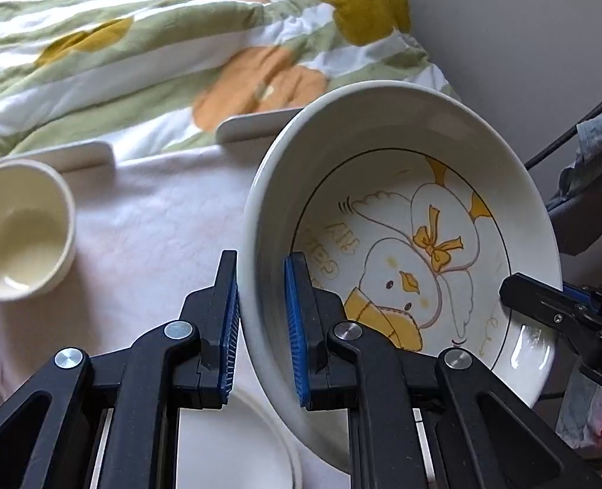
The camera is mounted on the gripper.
Where along the depth axis is the surface at (99, 116), counting from the camera? -> Looking through the camera, the surface at (99, 116) is about 492 millimeters away.
Where along the depth axis is the surface at (137, 209), counting from the camera? -> Looking through the camera, the surface at (137, 209) is about 289 millimeters away.
Where along the depth axis is the surface at (301, 425), counting from the camera? -> Looking through the camera, the surface at (301, 425) is about 98 millimeters away.
Where along the depth axis is the surface at (329, 154), counting from the camera? -> Looking through the camera, the surface at (329, 154) is about 146 millimeters away.
Where along the depth axis is the surface at (183, 296), counting from the camera? -> Looking through the camera, the surface at (183, 296) is about 278 millimeters away.
